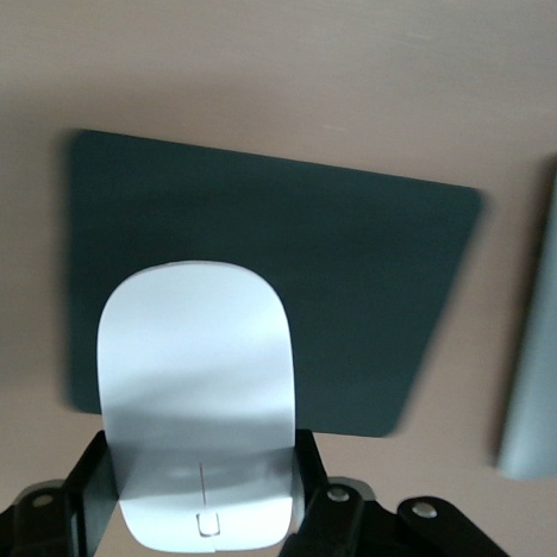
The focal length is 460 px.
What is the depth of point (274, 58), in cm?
19.5
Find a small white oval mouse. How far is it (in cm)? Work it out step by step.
Pixel: (198, 377)
Endpoints: (103, 412), (294, 401)
Span in the image = sqrt((294 - 103)^2 + (412 - 401)^2) = 191 px
Real span ≈ 5.8 cm
Depth = focal length * real span / span in the image = 460 * 5.8 / 191 = 14.0 cm
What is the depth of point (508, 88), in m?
0.204
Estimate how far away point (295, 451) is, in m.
0.142
